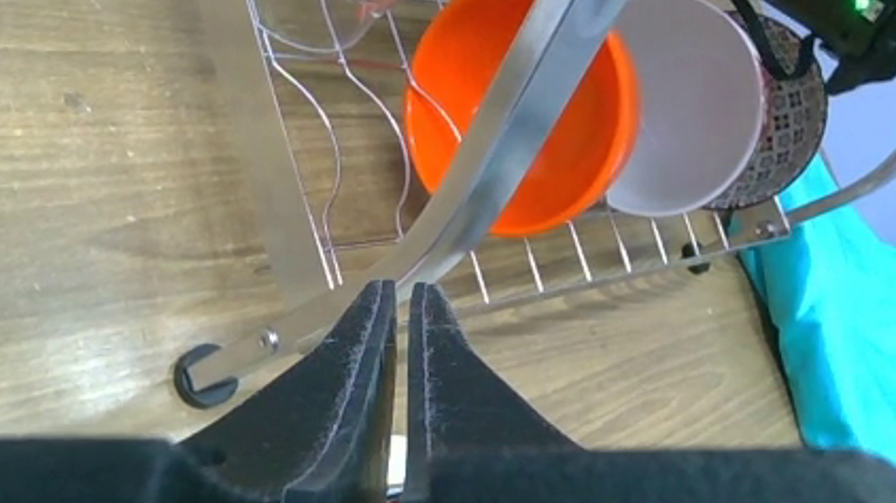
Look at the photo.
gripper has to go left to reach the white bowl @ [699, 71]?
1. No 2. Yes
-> 1. No
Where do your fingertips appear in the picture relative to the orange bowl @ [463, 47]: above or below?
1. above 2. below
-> 2. below
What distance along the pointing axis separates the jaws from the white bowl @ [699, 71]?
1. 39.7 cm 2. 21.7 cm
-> 2. 21.7 cm
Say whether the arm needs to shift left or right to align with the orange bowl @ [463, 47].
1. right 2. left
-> 1. right
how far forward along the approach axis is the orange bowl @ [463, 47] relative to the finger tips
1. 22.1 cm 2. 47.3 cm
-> 1. 22.1 cm
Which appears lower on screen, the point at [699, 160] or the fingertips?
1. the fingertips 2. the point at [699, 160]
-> 1. the fingertips
